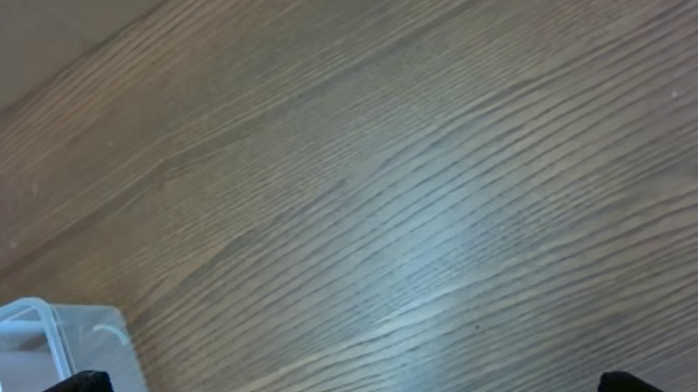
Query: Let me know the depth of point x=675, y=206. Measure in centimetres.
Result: 36.4
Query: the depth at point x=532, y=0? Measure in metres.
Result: 0.415
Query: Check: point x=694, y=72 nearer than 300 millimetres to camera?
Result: Nope
